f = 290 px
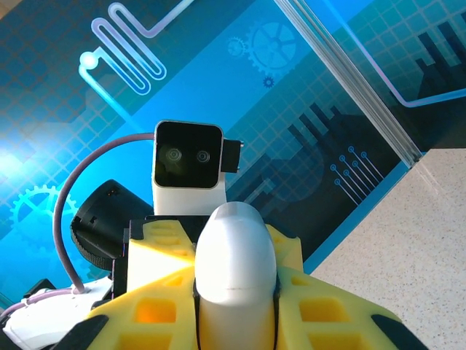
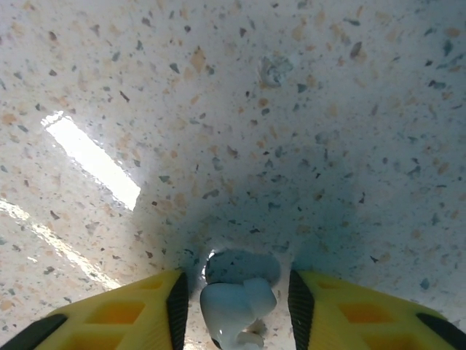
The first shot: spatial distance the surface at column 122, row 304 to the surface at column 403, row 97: 0.816 m.
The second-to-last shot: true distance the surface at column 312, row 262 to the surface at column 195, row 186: 0.679 m.
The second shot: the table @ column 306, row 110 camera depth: 0.073 m.
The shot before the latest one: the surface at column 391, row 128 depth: 0.800 m.
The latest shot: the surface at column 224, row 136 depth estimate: 0.076 m.
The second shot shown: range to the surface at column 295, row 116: 0.074 m.
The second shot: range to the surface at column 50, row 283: 0.096 m.
